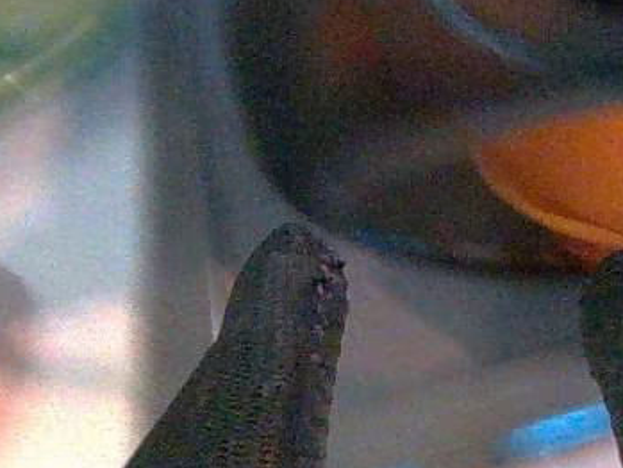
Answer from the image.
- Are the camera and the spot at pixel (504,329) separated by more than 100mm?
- Yes.
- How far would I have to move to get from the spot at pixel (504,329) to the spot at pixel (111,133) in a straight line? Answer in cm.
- Roughly 17.3cm in a straight line.
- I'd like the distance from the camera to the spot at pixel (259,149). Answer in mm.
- Roughly 248mm.
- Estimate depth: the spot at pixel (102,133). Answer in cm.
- It's roughly 27.5cm from the lens.
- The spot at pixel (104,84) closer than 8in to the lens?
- No.
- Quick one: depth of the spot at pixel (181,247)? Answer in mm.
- The camera is 208mm from the spot at pixel (181,247).
